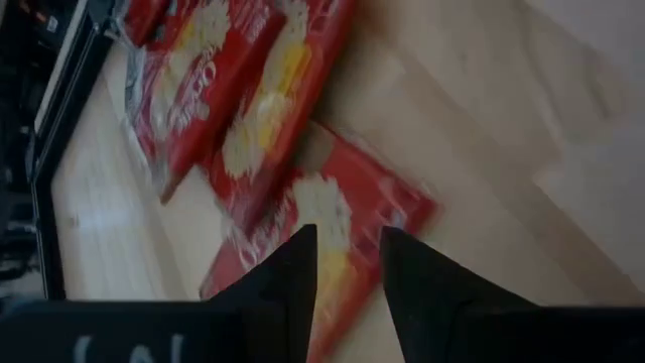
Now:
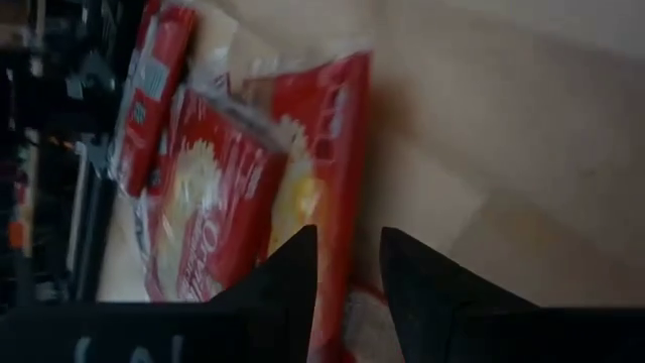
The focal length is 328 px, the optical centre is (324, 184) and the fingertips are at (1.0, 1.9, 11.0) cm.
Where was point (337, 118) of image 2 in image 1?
[335, 2]
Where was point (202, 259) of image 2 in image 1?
[197, 89]
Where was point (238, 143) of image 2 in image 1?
[251, 1]
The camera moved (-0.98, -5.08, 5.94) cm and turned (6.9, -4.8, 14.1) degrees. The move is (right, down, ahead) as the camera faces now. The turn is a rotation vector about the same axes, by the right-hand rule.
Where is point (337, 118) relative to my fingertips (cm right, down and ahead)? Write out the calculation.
Match in image 1: (335, 2)
Lens distortion: small
With the camera's turn undone = (335, 2) rotated by (-6.9, 4.8, -14.1) degrees = (323, 50)
Shift in y = 50 - 118 = -68 px
Pixels from centre = 50 - 184 = -134 px
Depth = (focal length * move down - pixels from centre * move ahead) / shift = (328 * (-5.08) - (-134) * 5.94) / (-68) = (-1666.24 - (-795.96)) / (-68) = -870.28 / (-68) = 12.8 cm
Right of the camera = (x - centre x) * depth / focal length = (337 - 324) * 12.8 / 328 = 0.5 cm
Down from the camera = (y - centre y) * depth / focal length = (118 - 184) * 12.8 / 328 = -2.6 cm
From the fingertips = (right, down, depth) - fingertips = (0.5, -2.6, 12.8) - (1.0, 1.9, 11.0) = (-0.5, -4.5, 1.8) cm
If I closed now, would that point be between the fingertips? no
